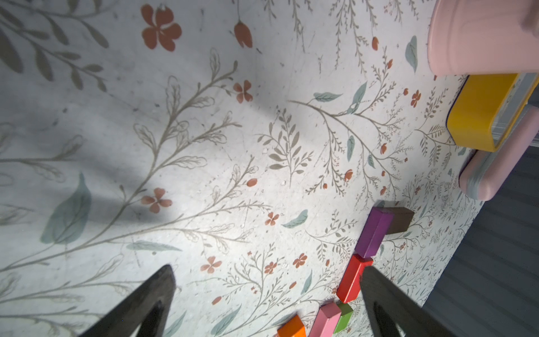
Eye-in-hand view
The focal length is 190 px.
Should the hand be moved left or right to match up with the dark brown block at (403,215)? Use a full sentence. With respect to the fingers, the dark brown block at (403,215) is located on the right.
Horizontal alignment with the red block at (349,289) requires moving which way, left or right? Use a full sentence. To grasp the red block at (349,289), the jaws have to slide right.
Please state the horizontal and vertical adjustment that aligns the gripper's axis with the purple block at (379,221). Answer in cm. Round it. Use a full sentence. The alignment correction needed for the purple block at (379,221) in the tool frame is 13 cm right and 6 cm down.
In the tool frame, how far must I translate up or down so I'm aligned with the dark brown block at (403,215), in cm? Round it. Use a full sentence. The up/down offset of the dark brown block at (403,215) from the tool axis, in the gripper frame, is 7 cm down.
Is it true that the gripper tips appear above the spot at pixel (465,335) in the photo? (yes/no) Yes.
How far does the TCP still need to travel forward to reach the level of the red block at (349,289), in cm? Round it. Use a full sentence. The forward offset of the red block at (349,289) from the gripper's fingertips along the gripper's pointing direction is 9 cm.
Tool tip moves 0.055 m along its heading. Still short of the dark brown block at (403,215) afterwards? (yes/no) yes
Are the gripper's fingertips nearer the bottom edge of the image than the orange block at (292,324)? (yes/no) No.
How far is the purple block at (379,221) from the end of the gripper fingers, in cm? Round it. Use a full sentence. The distance from the fingertips to the purple block at (379,221) is 18 cm.
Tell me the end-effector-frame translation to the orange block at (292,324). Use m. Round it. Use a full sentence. The fingertips will meet the orange block at (292,324) after a gripper-frame move of 0.03 m right, 0.16 m down and 0.05 m forward.
